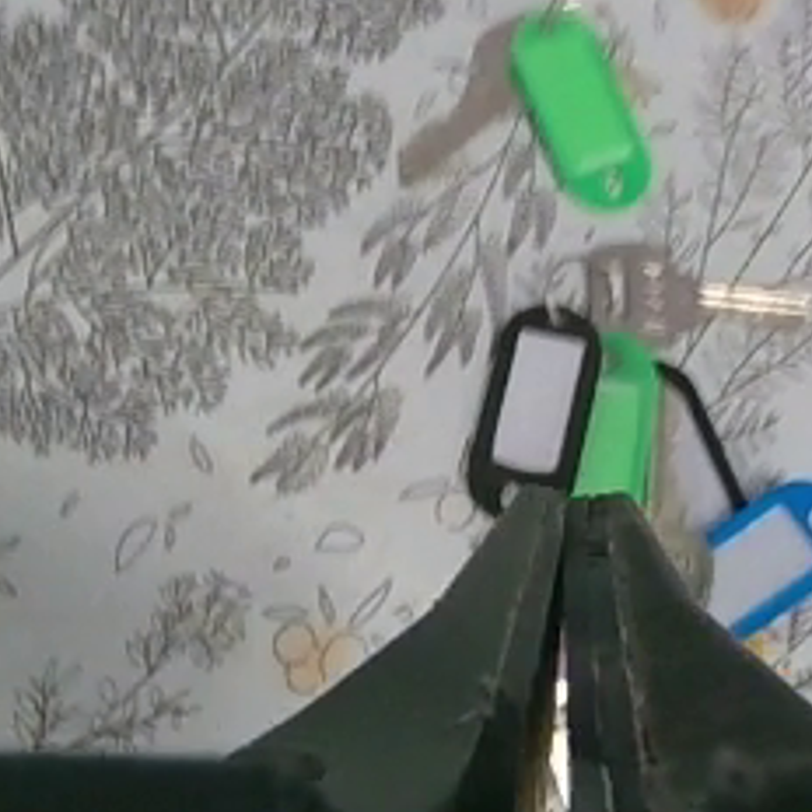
Prompt: How wide is the green-tagged key at (561,61), for grasping purposes? Reply in plain English.
Response: I'd estimate 21 millimetres.

Prompt: How much distance separates the camera from the green-tagged key at (561,61)? Reply in plain English.
Response: About 310 millimetres from the camera.

